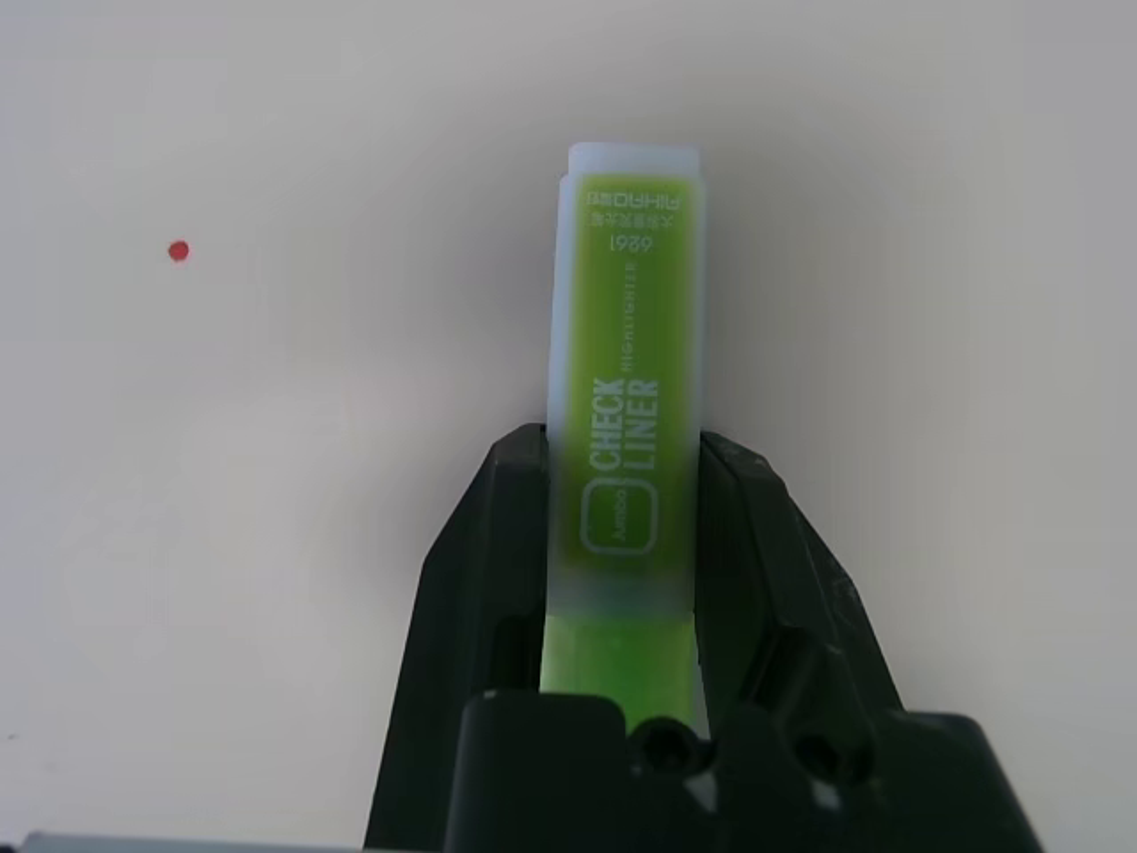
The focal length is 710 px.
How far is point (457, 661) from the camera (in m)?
0.07
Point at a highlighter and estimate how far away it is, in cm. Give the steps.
Location: (626, 358)
Endpoints: (548, 434), (697, 438)
Size in the image = √((697 − 548)² + (438 − 434)²) = 149 px
Physical size ≈ 2.2 cm
Depth = focal length × physical size / size in the image = 710 × 2.2 / 149 = 10.5 cm
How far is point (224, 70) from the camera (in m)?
0.14
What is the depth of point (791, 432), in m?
0.12
